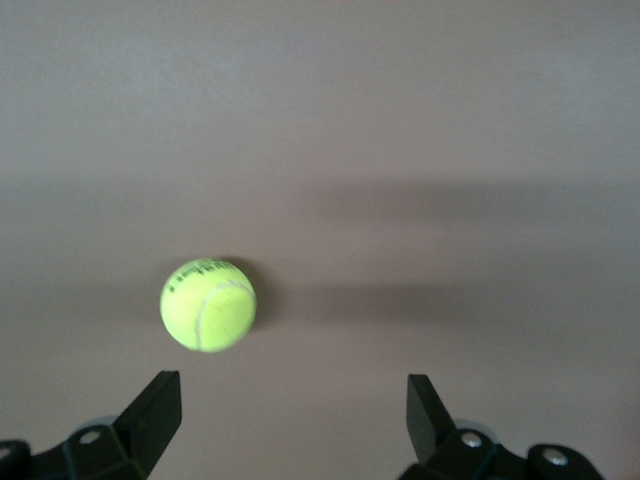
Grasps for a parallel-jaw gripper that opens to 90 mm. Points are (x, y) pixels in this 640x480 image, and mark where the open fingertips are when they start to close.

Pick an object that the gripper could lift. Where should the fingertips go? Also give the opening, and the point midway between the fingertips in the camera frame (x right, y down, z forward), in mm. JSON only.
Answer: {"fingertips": [[162, 269], [260, 329]], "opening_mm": 90, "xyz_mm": [-87, 47, 306]}

